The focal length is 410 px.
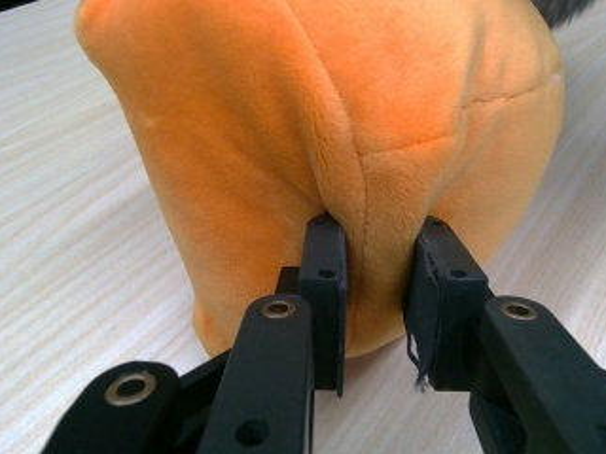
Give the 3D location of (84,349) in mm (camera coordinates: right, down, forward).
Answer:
(-76, 43, 150)

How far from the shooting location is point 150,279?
16.8 cm

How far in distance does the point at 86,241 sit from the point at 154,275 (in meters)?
0.038

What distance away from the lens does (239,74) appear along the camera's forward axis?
3.35 inches

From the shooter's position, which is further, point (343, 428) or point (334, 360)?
point (343, 428)

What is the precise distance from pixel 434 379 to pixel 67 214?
17.9cm

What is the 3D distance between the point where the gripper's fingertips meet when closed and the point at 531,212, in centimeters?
10.8

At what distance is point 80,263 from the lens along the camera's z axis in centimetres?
17.5

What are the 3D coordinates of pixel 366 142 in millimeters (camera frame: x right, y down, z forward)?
(13, -17, 81)

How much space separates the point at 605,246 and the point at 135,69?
18.4cm

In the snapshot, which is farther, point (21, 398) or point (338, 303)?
point (21, 398)

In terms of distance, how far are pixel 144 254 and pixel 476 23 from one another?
148 mm

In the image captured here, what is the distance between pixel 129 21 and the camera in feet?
0.295

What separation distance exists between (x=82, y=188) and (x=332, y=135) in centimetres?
16.5

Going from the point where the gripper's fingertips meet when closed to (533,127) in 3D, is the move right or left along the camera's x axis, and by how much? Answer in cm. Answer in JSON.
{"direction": "right", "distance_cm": 4.0}

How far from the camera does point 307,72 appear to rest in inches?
3.13

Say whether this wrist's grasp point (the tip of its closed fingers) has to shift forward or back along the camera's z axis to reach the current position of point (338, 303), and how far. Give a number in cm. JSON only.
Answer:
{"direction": "back", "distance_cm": 3.8}

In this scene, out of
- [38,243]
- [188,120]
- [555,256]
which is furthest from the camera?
[38,243]

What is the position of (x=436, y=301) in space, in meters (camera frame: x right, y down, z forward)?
(0.025, 0.014, 0.074)

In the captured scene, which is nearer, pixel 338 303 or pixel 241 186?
pixel 338 303

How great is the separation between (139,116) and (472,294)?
8.2 centimetres

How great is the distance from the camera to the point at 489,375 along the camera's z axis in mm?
67

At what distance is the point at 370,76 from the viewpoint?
8.0 centimetres

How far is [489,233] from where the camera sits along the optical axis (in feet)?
0.382

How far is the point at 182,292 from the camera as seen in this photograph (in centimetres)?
16.3

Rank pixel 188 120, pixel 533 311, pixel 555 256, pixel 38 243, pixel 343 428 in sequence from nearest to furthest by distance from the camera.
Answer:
pixel 533 311 → pixel 188 120 → pixel 343 428 → pixel 555 256 → pixel 38 243

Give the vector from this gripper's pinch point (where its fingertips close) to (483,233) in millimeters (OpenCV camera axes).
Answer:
(32, -6, 2)
